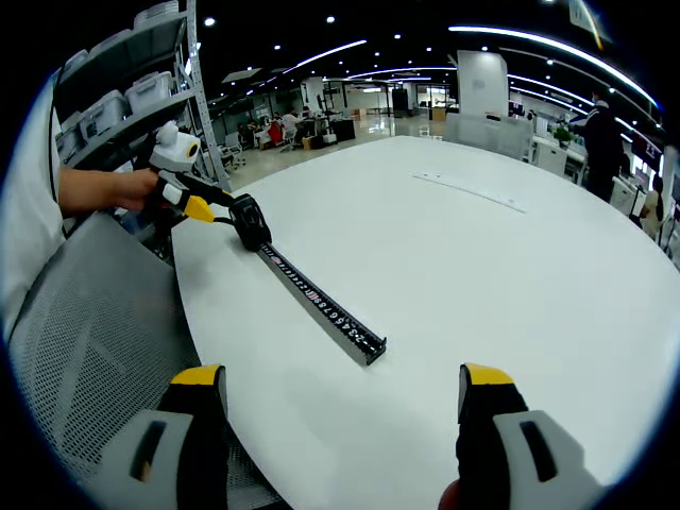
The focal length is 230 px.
Subtracting the depth of the black tape measure case at x=252, y=227 from that of the point at x=498, y=192 gives 9.5 cm.
The white power strip at x=470, y=190 sits deeper in the scene than the point at x=313, y=354, by 24.0 cm.
The point at x=498, y=192 and the point at x=446, y=327 are 41.9 cm apart.
Going straight from the white power strip at x=470, y=190 to the black tape measure case at x=252, y=227 covers 46.5 cm.
